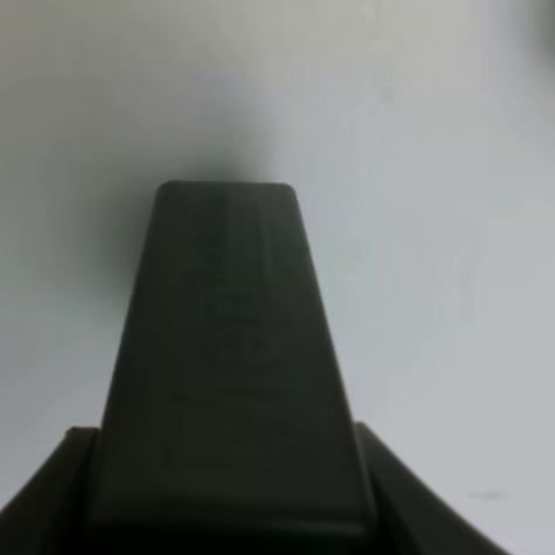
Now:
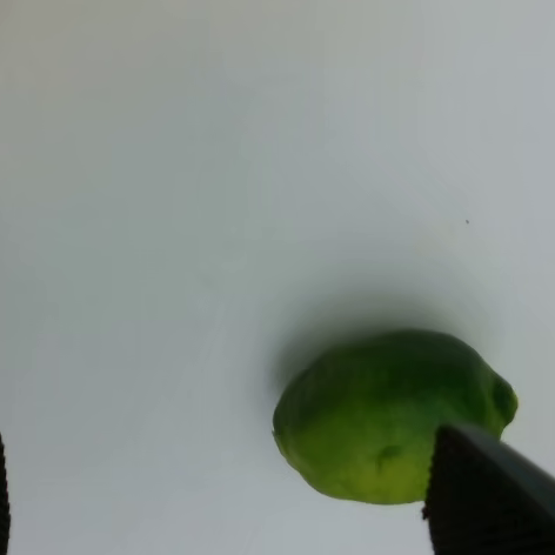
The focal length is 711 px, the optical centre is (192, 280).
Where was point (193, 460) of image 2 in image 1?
[395, 213]
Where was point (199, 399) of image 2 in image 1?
[390, 91]
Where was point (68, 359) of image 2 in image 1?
[126, 95]
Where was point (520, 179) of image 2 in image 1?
out of view
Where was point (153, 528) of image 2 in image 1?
[344, 350]
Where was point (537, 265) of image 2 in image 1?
out of view
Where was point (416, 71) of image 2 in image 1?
out of view
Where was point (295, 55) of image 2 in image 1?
out of view
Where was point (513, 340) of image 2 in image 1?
out of view
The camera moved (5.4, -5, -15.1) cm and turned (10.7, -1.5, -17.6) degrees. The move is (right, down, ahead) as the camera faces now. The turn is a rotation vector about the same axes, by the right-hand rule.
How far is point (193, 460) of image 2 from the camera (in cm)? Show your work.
Match in image 1: (395, 213)
Lens distortion: small
Without the rotation = (395, 213) rotated by (-10.7, 1.5, 17.6) degrees = (407, 413)
Parallax in x = 407 - 193 = 214 px
Pixels from centre = 407 - 192 = 215 px
Depth = (focal length * move right - pixels from centre * move ahead) / parallax = (711 * 5.4 - 215 * (-15.1)) / 214 = (3839.4 - (-3246.5)) / 214 = 7085.9 / 214 = 33.1 cm
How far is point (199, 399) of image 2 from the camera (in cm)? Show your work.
Match in image 1: (390, 91)
Lens distortion: small
Without the rotation = (390, 91) rotated by (-10.7, 1.5, 17.6) degrees = (432, 295)
Parallax in x = 432 - 199 = 233 px
Pixels from centre = 432 - 192 = 240 px
Depth = (focal length * move right - pixels from centre * move ahead) / parallax = (711 * 5.4 - 240 * (-15.1)) / 233 = (3839.4 - (-3624)) / 233 = 7463.4 / 233 = 32.0 cm
